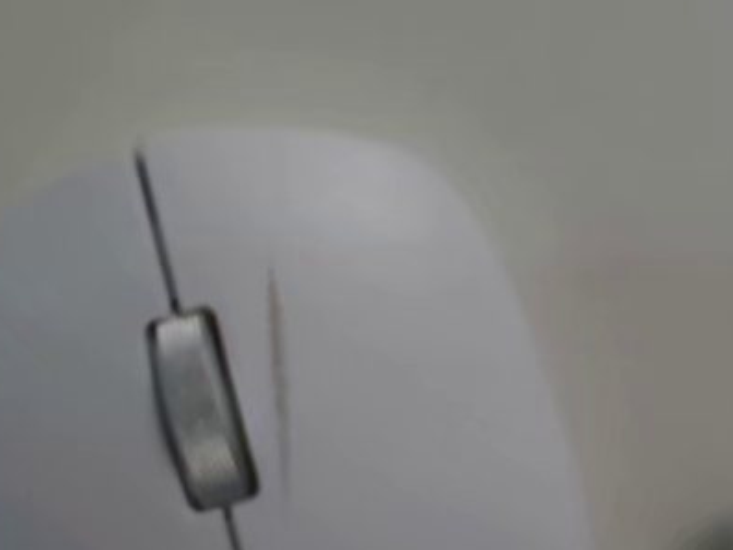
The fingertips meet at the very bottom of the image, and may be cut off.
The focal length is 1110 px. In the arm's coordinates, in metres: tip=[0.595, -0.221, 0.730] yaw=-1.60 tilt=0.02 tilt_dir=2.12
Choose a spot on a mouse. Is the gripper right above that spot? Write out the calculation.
Mouse: at (242, 421)
Where the gripper would land: (338, 529)
Offset right in the image ~ -0.009 m
Offset up in the image ~ 0.023 m
Image right, in the arm's axes = (cos(yaw), sin(yaw)) = (cos(-1.60), sin(-1.60)) = (-0.029, -1.000)
Image up, in the arm's axes = (-sin(yaw), cos(yaw)) = (1.000, -0.029)
Move = offset right * image right + offset up * image up = -0.009 * (-0.029, -1.000) + 0.023 * (1.000, -0.029) = (0.023, 0.008) m
New position = tip + move = (0.595, -0.221) + (0.023, 0.008) = (0.618, -0.213) m
Length of the move = sqrt(0.023**2 + 0.008**2) = 0.024 m
Lined up (within 0.02 m)? 0.024 >= 0.02, so no
